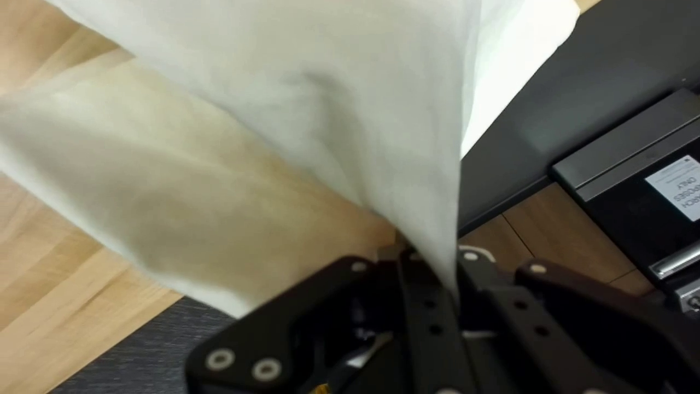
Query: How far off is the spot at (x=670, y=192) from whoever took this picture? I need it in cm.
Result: 181.8
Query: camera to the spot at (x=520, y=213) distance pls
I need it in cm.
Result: 216.8
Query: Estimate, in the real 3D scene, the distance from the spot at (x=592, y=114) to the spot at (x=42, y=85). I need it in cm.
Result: 221.4
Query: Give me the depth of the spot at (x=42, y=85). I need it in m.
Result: 0.198
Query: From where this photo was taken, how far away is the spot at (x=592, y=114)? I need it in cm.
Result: 194.0
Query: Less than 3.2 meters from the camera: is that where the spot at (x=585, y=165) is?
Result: Yes.
